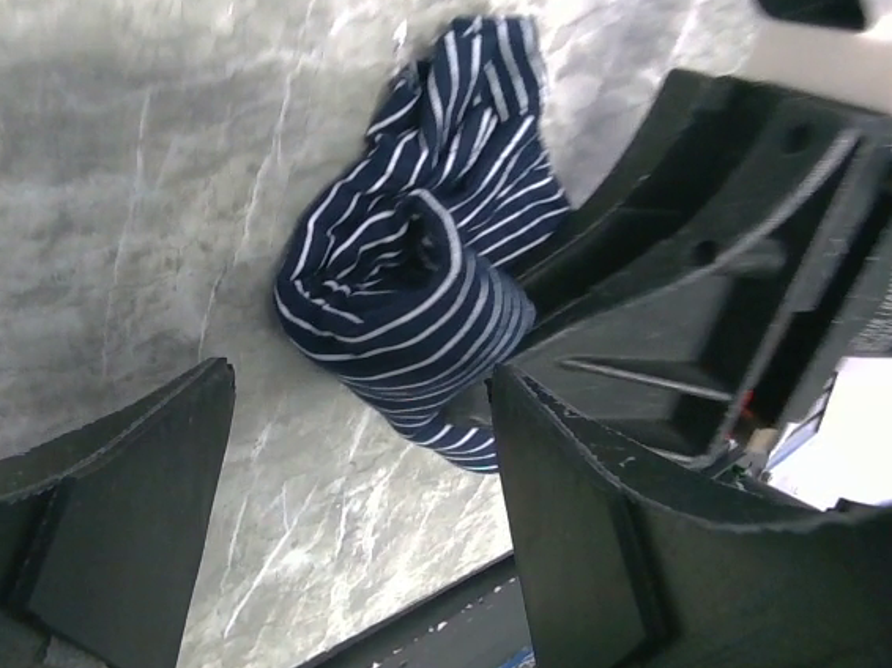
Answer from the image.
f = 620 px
tool tip to the fabric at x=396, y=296: 2.2 cm.
